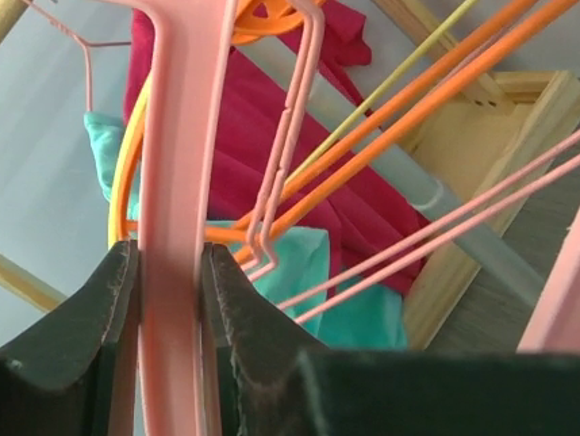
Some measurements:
**Question:** how far is it the spot at pixel x=115, y=419 to the spot at pixel x=383, y=65
[A] 83.9 cm
[B] 128.7 cm
**Answer:** A

**Question:** how far is it the spot at pixel x=60, y=153 to the spot at pixel x=475, y=141
[A] 54.1 cm
[B] 79.2 cm
**Answer:** A

**Question:** how far is it the spot at pixel x=544, y=138 to the spot at pixel x=46, y=44
[A] 12.8 cm
[B] 127.6 cm
[C] 27.5 cm
[D] 59.2 cm
**Answer:** D

**Question:** Is the separation between the spot at pixel x=46, y=44 and the camera under 100 cm?
[A] Yes
[B] No
**Answer:** A

**Question:** How much distance separates the camera from the spot at pixel x=544, y=138?
[A] 70.7 cm
[B] 139.0 cm
**Answer:** A

**Question:** Quick one: depth of the spot at pixel x=173, y=405?
[A] 9.0 cm
[B] 14.0 cm
[C] 21.7 cm
**Answer:** B

**Question:** Say which is nearer to the lens: the spot at pixel x=115, y=419 or the spot at pixel x=383, y=65.
[A] the spot at pixel x=383, y=65
[B] the spot at pixel x=115, y=419
**Answer:** B

